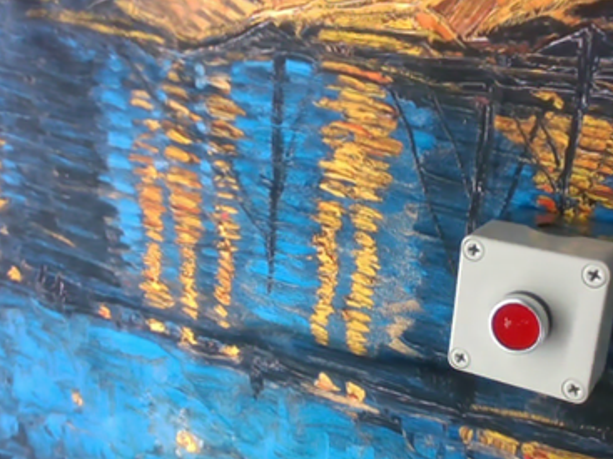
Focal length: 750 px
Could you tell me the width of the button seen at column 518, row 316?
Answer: Approx. 1.1 inches
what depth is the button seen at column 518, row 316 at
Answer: Approx. 14.3 inches
